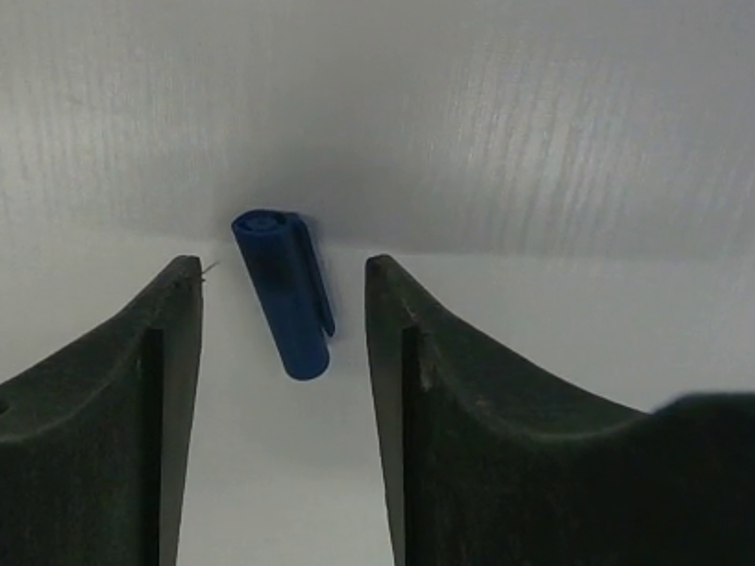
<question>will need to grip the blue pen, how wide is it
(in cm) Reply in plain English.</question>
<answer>Roughly 1.4 cm.</answer>
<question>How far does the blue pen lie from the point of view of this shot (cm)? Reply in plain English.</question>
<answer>14.7 cm from the camera.</answer>
